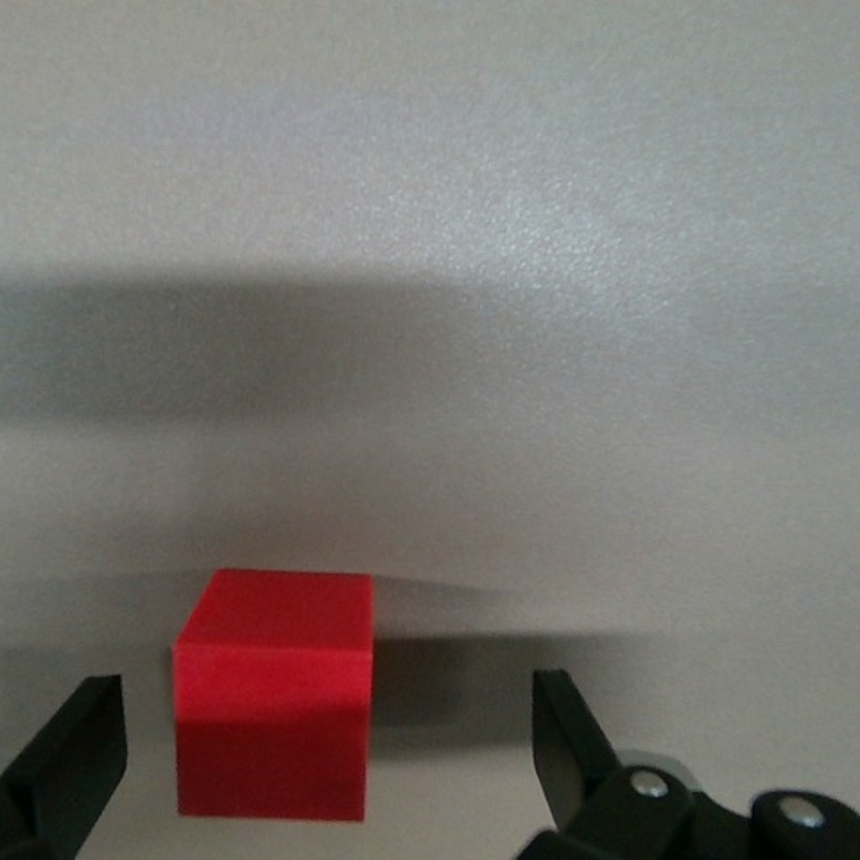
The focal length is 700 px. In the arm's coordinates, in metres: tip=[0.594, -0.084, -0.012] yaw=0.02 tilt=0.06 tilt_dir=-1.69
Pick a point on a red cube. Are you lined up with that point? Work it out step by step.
Red cube: pixel (276, 692)
Spot straight below the gripper: (329, 685)
Gap right in the picture ≈ -0.006 m
Gap up in the picture ≈ 0.022 m
Picture right, in the arm's axes = (cos(yaw), sin(yaw)) = (cos(0.02), sin(0.02)) = (1.000, 0.020)
Picture up, in the arm's axes = (-sin(yaw), cos(yaw)) = (-0.020, 1.000)
Move = gap right × picture right + gap up × picture up = -0.006 × (1.000, 0.020) + 0.022 × (-0.020, 1.000) = (-0.006, 0.022) m
New position = tip + move = (0.594, -0.084) + (-0.006, 0.022) = (0.588, -0.062) m
Length of the move = √((-0.006)² + 0.022²) = 0.023 m
Lined up (within 0.02 m)? 0.023 ≥ 0.02, so no
